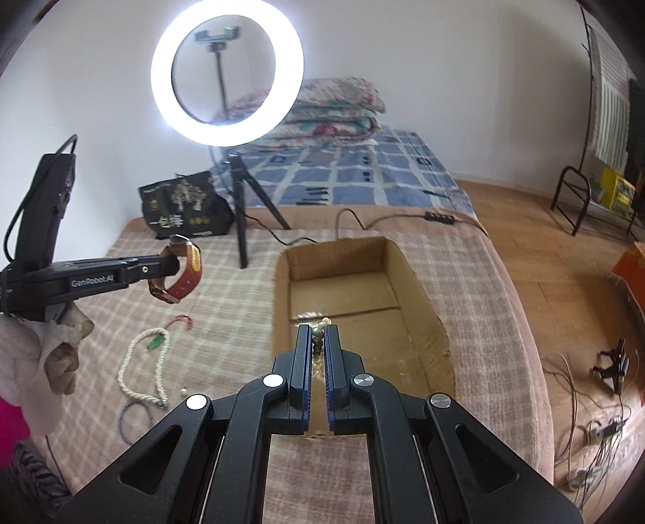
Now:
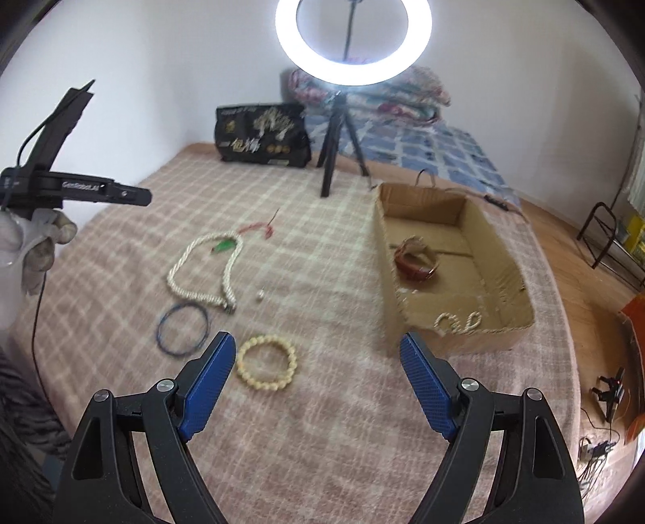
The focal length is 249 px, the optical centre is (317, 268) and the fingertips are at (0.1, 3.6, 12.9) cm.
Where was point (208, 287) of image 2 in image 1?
[148, 386]
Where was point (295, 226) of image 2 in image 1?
[213, 311]
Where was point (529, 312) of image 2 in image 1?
[453, 382]
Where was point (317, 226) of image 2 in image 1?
[232, 308]
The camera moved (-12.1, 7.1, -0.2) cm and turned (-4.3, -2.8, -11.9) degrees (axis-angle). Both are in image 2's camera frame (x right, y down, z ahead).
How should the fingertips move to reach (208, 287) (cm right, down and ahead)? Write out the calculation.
In image 1: (148, 386)
Lens distortion: too large to triangulate
Depth ≈ 28.7 cm
Right of the camera ≈ -13.5 cm
Down from the camera ≈ 2.5 cm
From the fingertips = (right, down, depth) − fingertips = (-13.5, 2.5, 28.7) − (0.1, 3.6, 12.9) = (-13.6, -1.1, 15.8) cm
Between the fingers? no
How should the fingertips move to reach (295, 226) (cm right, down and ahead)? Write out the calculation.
In image 1: (213, 311)
Lens distortion: too large to triangulate
Depth ≈ 37.3 cm
Right of the camera = (x − centre x) × depth / focal length = (295 − 317) × 37.3 / 249 = -3.3 cm
Down from the camera = (y − centre y) × depth / focal length = (226 − 268) × 37.3 / 249 = -6.3 cm
From the fingertips = (right, down, depth) − fingertips = (-3.3, -6.3, 37.3) − (0.1, 3.6, 12.9) = (-3.4, -9.9, 24.4) cm
Between the fingers? no
